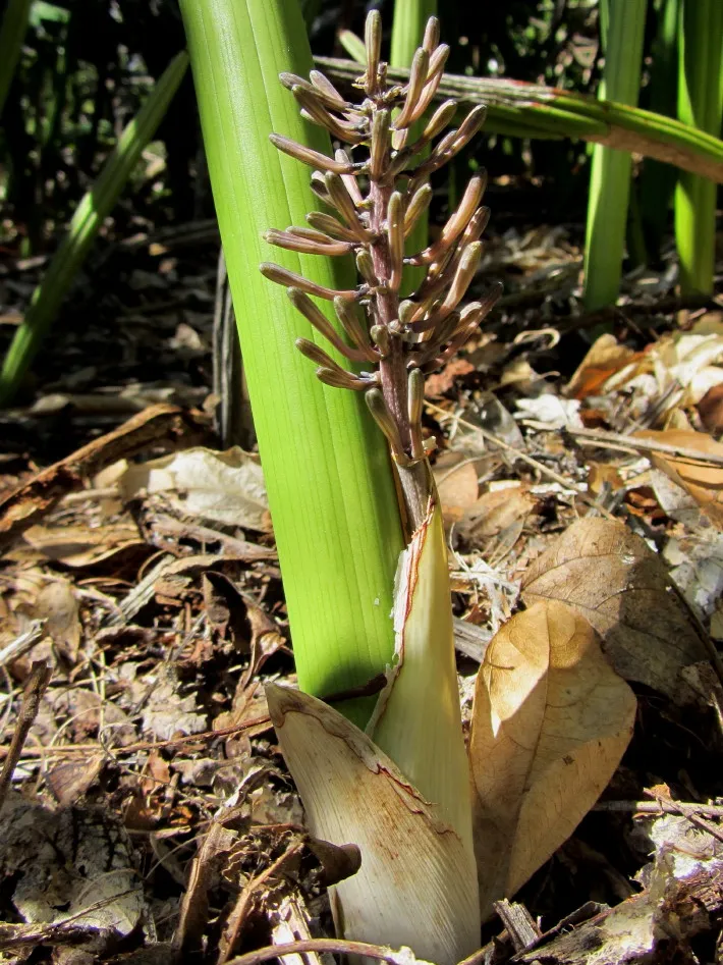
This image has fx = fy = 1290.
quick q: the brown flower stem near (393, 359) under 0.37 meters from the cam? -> yep
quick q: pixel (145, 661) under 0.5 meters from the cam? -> yep
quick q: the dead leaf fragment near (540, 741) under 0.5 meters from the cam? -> yep
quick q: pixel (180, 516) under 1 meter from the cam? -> yep
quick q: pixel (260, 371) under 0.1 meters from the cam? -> nope
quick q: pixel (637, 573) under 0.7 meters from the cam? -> yep
